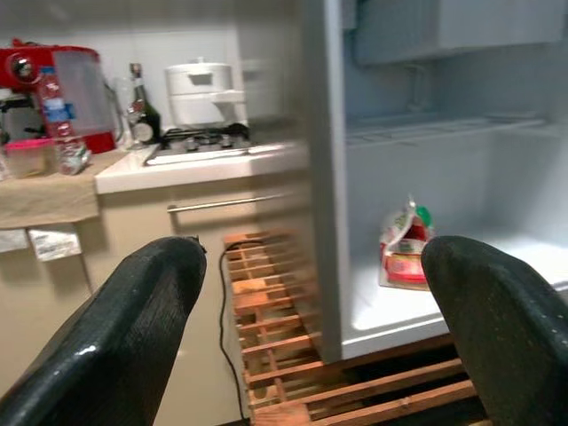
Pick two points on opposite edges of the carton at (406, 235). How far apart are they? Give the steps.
Physical span: about 12.0 cm
Edge pixels: (402, 289), (409, 197)
Apparent span = sqrt((409 - 402)^2 + (289 - 197)^2) = 92 px
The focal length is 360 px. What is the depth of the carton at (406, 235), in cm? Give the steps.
Distance = focal length * physical span / apparent span = 360 * 12.0 / 92 = 47.0 cm
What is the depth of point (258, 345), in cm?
47.2
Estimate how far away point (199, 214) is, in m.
0.778
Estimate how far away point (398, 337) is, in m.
0.415
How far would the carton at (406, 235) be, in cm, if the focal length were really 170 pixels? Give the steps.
Distance = focal length * physical span / apparent span = 170 * 12.0 / 92 = 22.2 cm
